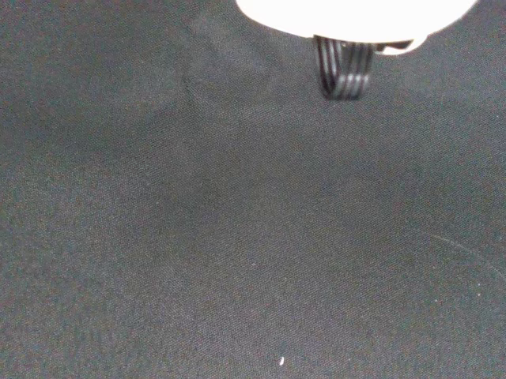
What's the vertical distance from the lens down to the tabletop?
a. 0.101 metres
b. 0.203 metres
b
